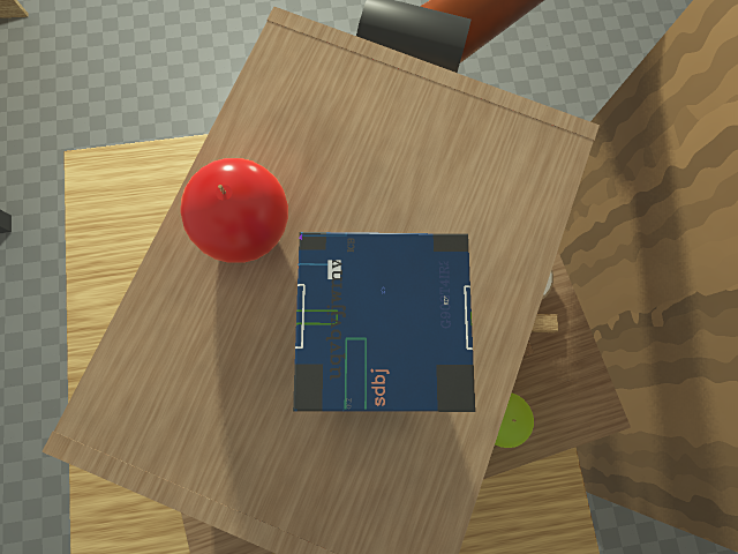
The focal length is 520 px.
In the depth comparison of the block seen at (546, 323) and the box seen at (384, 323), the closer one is the box.
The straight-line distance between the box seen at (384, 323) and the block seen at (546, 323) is 66 cm.
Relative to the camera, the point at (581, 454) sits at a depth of 134 cm.
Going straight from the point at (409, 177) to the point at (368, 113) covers 6 cm.
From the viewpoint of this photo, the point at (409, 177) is 42 cm away.
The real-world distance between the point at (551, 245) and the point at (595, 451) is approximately 104 cm.
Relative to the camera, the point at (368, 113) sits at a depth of 43 cm.
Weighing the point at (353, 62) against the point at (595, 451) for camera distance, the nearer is the point at (353, 62).
